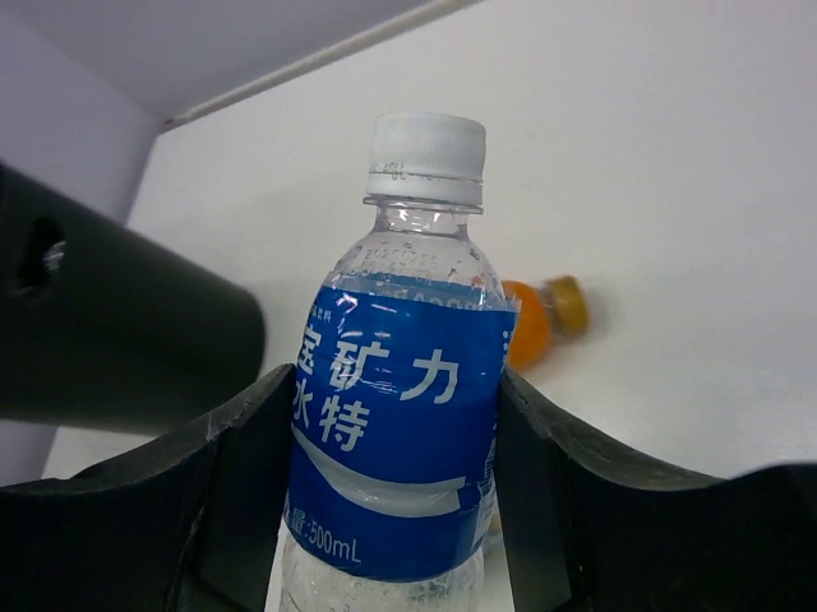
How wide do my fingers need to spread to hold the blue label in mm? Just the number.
51

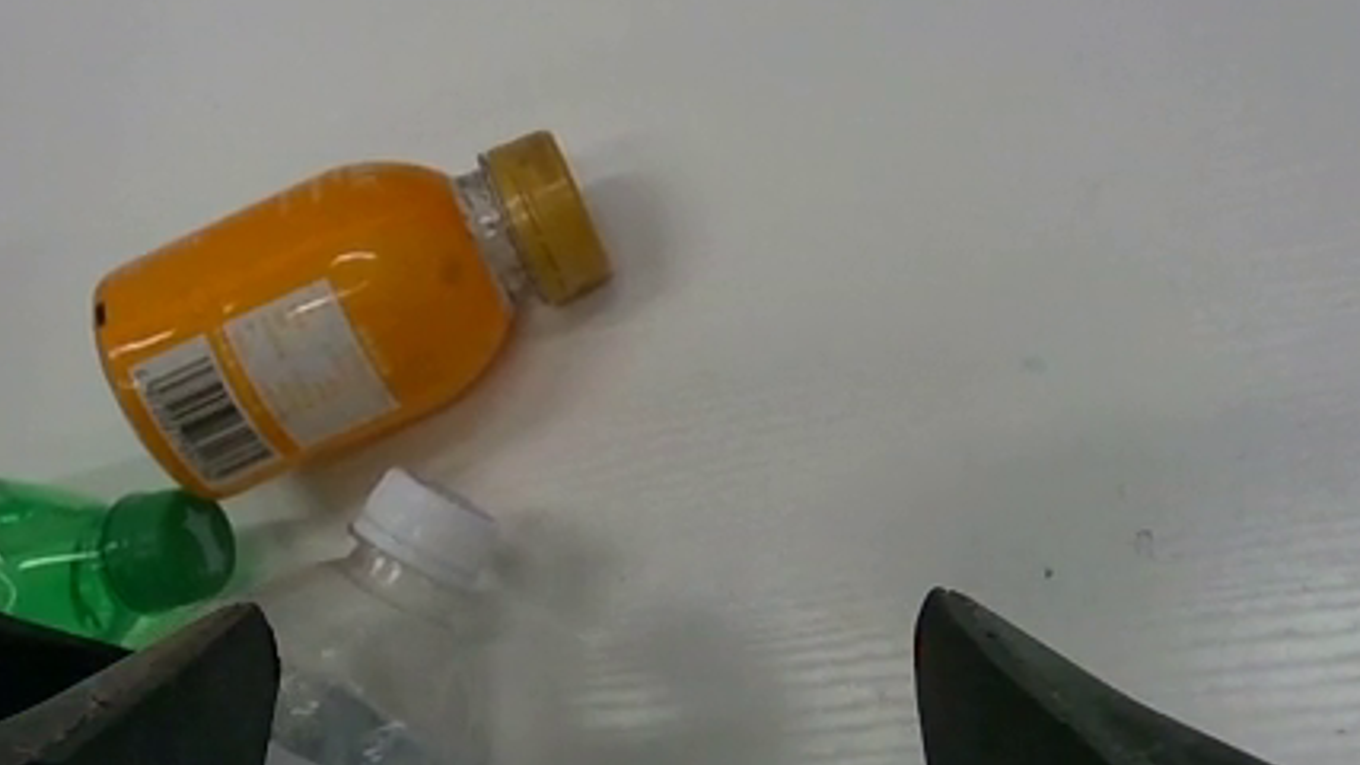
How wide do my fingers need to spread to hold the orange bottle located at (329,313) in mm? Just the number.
61

